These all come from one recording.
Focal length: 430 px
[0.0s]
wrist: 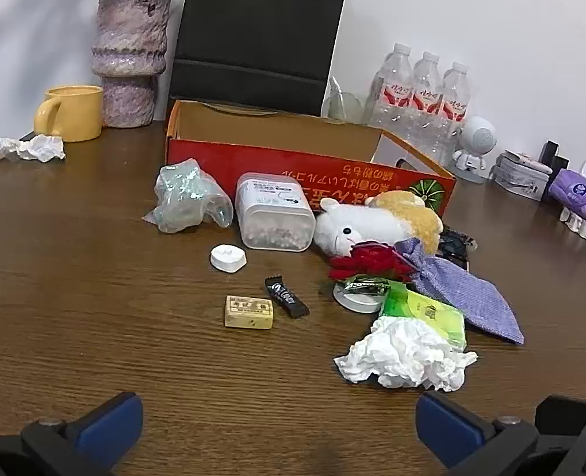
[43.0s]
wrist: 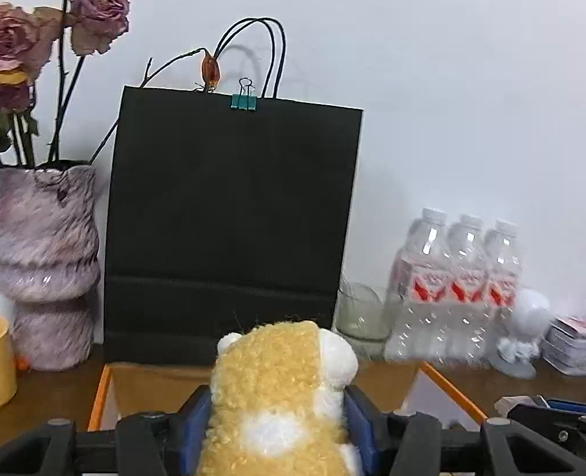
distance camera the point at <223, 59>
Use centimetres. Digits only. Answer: 50.3
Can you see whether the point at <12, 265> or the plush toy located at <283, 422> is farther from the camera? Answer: point at <12, 265>
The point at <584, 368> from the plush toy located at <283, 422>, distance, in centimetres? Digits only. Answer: 72.7
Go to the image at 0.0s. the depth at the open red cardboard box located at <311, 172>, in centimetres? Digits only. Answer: 44.3
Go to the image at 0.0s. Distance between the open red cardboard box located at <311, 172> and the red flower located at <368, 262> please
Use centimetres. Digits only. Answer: 16.3
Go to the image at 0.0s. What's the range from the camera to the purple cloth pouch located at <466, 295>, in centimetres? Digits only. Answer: 34.6
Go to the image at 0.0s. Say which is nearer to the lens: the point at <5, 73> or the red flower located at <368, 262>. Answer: red flower located at <368, 262>
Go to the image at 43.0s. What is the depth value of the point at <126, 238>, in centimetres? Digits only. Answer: 42.2
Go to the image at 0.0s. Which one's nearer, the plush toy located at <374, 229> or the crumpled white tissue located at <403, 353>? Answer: crumpled white tissue
